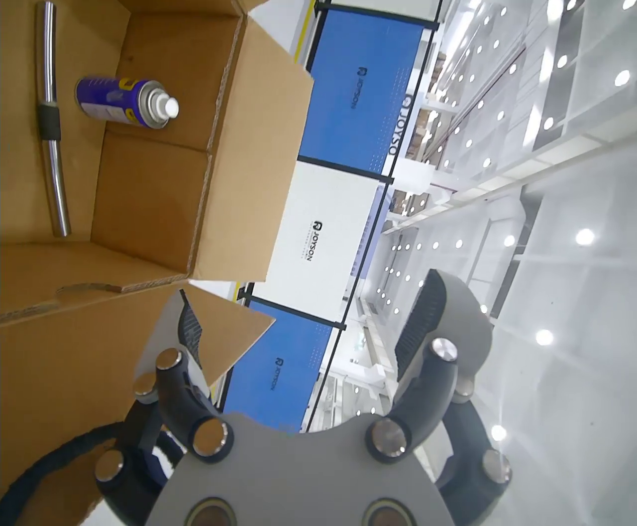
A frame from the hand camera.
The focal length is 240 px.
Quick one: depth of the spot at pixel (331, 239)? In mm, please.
2410 millimeters
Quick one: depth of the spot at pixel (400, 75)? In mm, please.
2145 millimeters
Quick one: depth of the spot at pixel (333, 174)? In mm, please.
2349 millimeters
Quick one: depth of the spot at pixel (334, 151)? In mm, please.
2322 millimeters
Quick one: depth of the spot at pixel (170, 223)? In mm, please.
288 millimeters
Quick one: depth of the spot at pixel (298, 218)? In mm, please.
2447 millimeters
